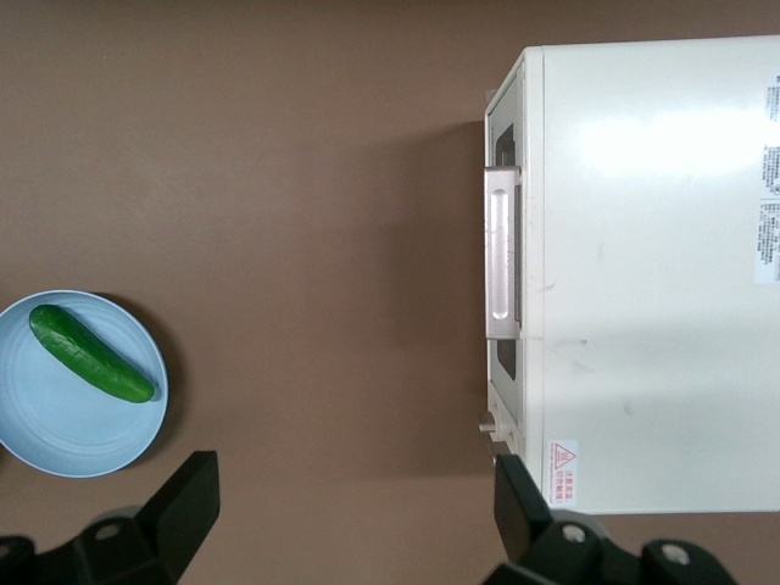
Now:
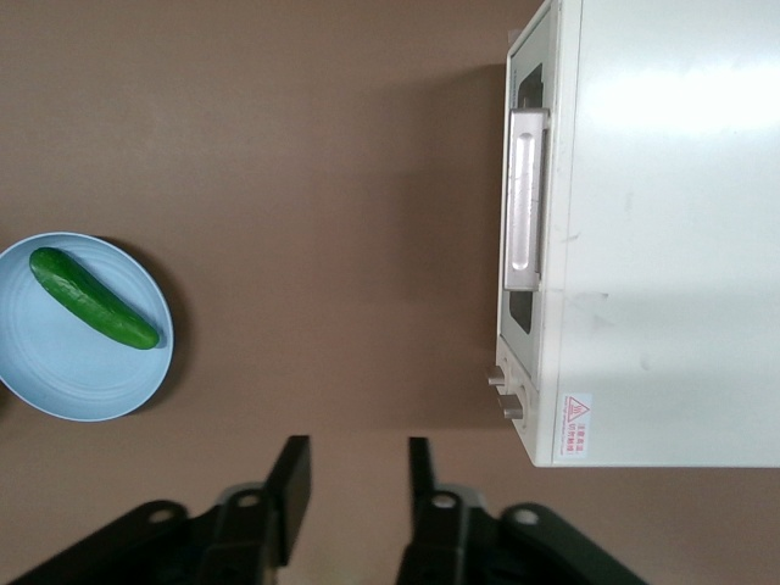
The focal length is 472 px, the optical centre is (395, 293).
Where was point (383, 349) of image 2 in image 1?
[376, 397]
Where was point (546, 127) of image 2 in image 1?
[518, 183]
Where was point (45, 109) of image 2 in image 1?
[50, 174]
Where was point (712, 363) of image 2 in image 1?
[695, 406]
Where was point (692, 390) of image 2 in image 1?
[678, 434]
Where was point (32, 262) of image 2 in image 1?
[31, 319]
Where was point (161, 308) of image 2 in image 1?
[156, 362]
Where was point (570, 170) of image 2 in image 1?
[543, 223]
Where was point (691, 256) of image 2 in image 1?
[665, 301]
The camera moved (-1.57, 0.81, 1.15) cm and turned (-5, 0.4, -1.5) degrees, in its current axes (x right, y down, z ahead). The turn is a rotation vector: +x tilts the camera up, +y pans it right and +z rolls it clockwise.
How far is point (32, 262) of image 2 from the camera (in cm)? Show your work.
Same point in image 1: (31, 319)
Lens distortion: small
With the camera's turn undone = (31, 319) rotated by (5, -0.4, 1.5) degrees = (26, 268)
Shift in x = 26 - 32 = -6 px, too small to triangulate
Estimated depth ~ 49.6 cm
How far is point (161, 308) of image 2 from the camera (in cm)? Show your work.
Same point in image 1: (156, 362)
Lens distortion: small
With the camera's turn undone = (156, 362) rotated by (5, -0.4, 1.5) degrees = (153, 314)
Shift in x = 153 - 161 = -8 px, too small to triangulate
Estimated depth ~ 53.6 cm
